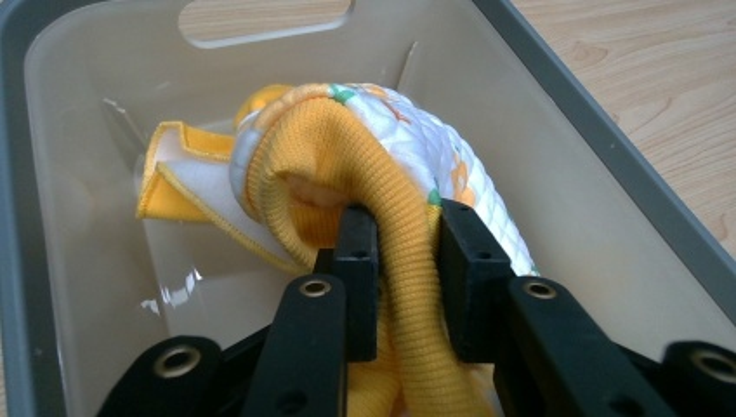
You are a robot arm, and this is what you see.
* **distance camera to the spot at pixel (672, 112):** 11.7 inches
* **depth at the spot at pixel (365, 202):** 3.6 inches
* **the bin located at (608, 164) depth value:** 5.8 inches
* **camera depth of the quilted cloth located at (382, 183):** 3.4 inches
